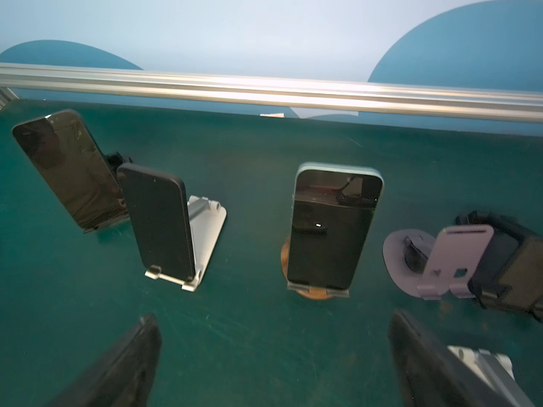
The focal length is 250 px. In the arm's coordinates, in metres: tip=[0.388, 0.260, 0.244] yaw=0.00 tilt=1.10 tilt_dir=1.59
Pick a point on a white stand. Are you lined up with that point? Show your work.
White stand: at (208, 228)
Where the gripper would land if it went straight down: (277, 359)
Error right in the image ≈ -0.093 m
Error up in the image ≈ 0.147 m
Image right, in the arm's axes = (cos(yaw), sin(yaw)) = (cos(0.00), sin(0.00)) = (1.000, 0.000)
Image up, in the arm's axes = (-sin(yaw), cos(yaw)) = (0.000, 1.000)
Move = error right × image right + error up × image up = -0.093 × (1.000, 0.000) + 0.147 × (0.000, 1.000) = (-0.093, 0.147) m
Goal = tip + move = (0.388, 0.260) + (-0.093, 0.147) = (0.295, 0.407) m
Distance to move = √((-0.093)² + 0.147²) = 0.174 m
Lined up (within 0.02 m)? 0.174 ≥ 0.02, so no
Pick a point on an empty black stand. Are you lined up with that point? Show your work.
Empty black stand: at (530, 269)
Where the gripper would land if it went straight down: (277, 359)
Error right in the image ≈ 0.260 m
Error up in the image ≈ 0.064 m
Image right, in the arm's axes = (cos(yaw), sin(yaw)) = (cos(0.00), sin(0.00)) = (1.000, 0.000)
Image up, in the arm's axes = (-sin(yaw), cos(yaw)) = (0.000, 1.000)
Move = error right × image right + error up × image up = 0.260 × (1.000, 0.000) + 0.064 × (0.000, 1.000) = (0.260, 0.064) m
Goal = tip + move = (0.388, 0.260) + (0.260, 0.064) = (0.648, 0.324) m
Distance to move = √(0.260² + 0.064²) = 0.268 m
Lined up (within 0.02 m)? 0.268 ≥ 0.02, so no
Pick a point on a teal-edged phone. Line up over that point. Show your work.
Teal-edged phone: at (333, 228)
Where the gripper would land if it went straight down: (277, 359)
Error right in the image ≈ 0.057 m
Error up in the image ≈ 0.088 m
Image right, in the arm's axes = (cos(yaw), sin(yaw)) = (cos(0.00), sin(0.00)) = (1.000, 0.000)
Image up, in the arm's axes = (-sin(yaw), cos(yaw)) = (0.000, 1.000)
Move = error right × image right + error up × image up = 0.057 × (1.000, 0.000) + 0.088 × (0.000, 1.000) = (0.057, 0.088) m
Goal = tip + move = (0.388, 0.260) + (0.057, 0.088) = (0.445, 0.348) m
Distance to move = √(0.057² + 0.088²) = 0.105 m
Lined up already (within 0.02 m)? 0.105 ≥ 0.02, so no
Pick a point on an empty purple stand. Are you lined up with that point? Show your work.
Empty purple stand: at (452, 264)
Where the gripper would land if it went straight down: (277, 359)
Error right in the image ≈ 0.189 m
Error up in the image ≈ 0.074 m
Image right, in the arm's axes = (cos(yaw), sin(yaw)) = (cos(0.00), sin(0.00)) = (1.000, 0.000)
Image up, in the arm's axes = (-sin(yaw), cos(yaw)) = (0.000, 1.000)
Move = error right × image right + error up × image up = 0.189 × (1.000, 0.000) + 0.074 × (0.000, 1.000) = (0.189, 0.074) m
Goal = tip + move = (0.388, 0.260) + (0.189, 0.074) = (0.577, 0.334) m
Distance to move = √(0.189² + 0.074²) = 0.203 m
Lined up (within 0.02 m)? 0.203 ≥ 0.02, so no
